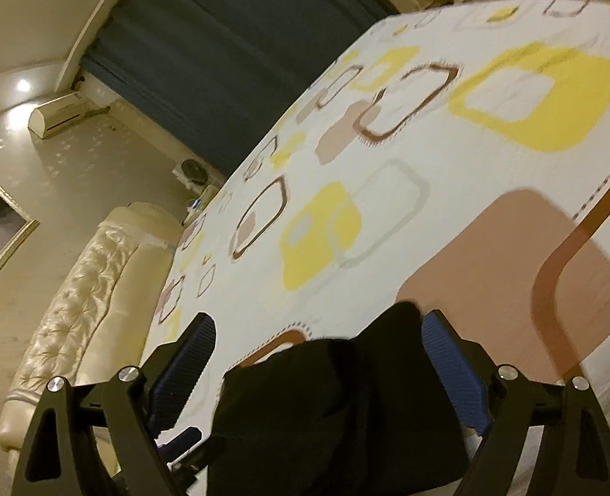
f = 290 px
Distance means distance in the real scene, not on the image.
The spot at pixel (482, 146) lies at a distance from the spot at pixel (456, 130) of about 6.5 centimeters.
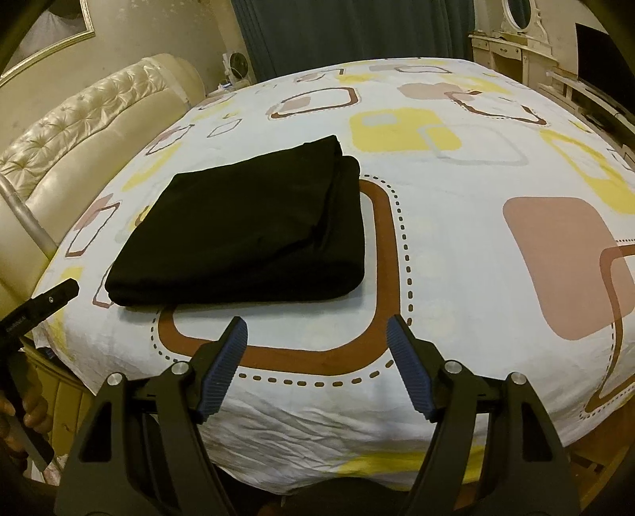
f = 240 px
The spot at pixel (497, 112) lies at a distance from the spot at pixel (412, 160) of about 33.7 centimeters.
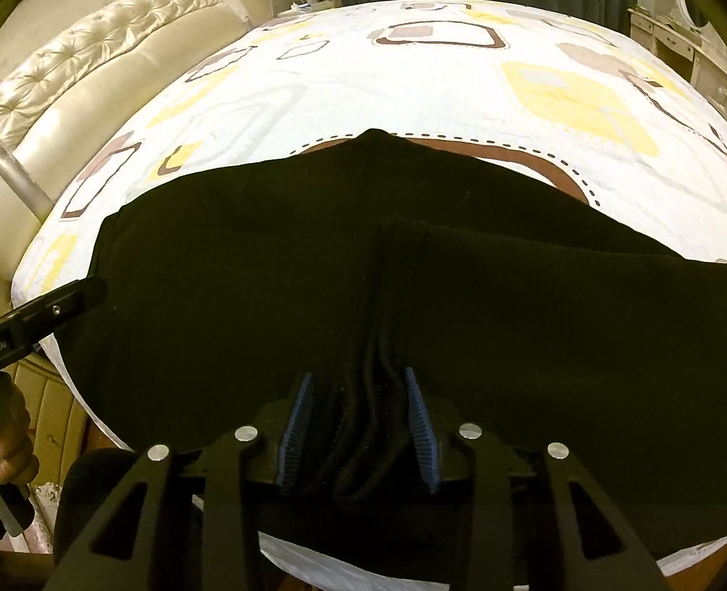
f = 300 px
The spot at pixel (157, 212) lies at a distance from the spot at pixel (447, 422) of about 25.8 centimeters.
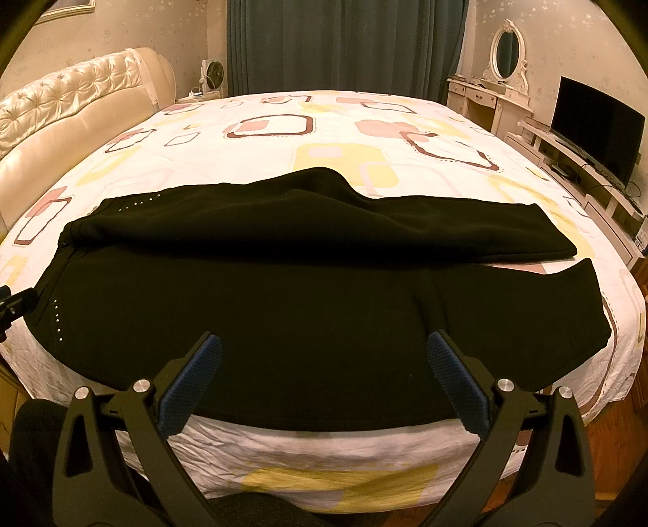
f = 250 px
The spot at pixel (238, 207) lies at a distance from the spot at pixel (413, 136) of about 54.5 centimeters.
